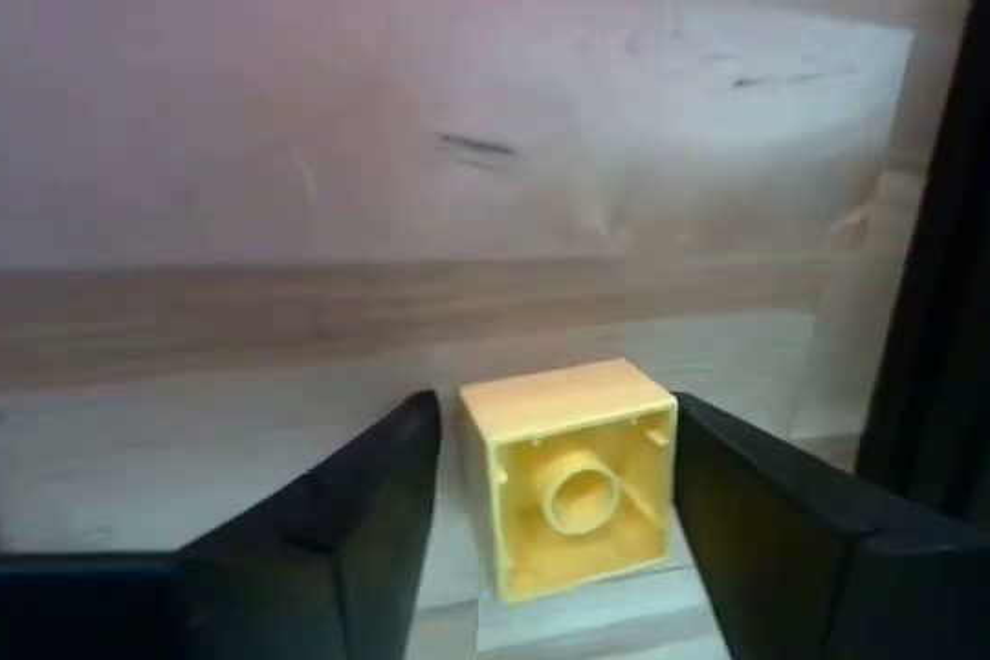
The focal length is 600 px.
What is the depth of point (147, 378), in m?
0.09
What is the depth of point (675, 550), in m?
0.14
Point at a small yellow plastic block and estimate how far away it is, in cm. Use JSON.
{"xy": [571, 428], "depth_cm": 9.3}
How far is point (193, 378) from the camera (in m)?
0.09
